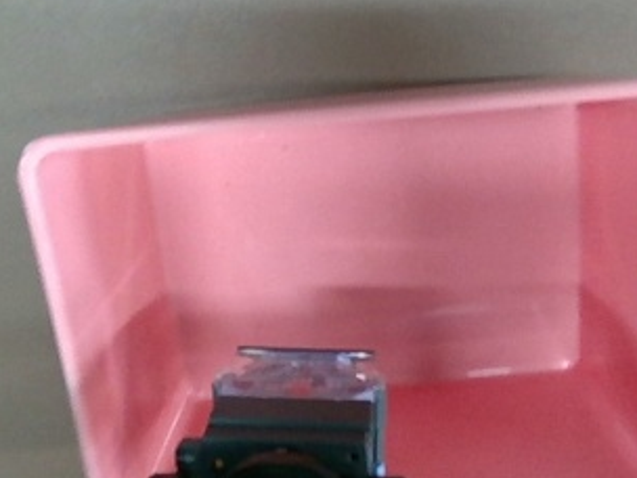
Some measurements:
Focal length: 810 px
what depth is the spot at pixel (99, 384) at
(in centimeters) 19.6 centimeters
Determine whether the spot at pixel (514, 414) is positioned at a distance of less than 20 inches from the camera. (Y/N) Y
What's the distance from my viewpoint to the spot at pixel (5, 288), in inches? 10.1 inches
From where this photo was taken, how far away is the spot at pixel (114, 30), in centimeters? 23.3 centimeters
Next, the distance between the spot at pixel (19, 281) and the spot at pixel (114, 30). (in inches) 3.3 inches
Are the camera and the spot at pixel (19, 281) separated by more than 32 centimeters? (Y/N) N
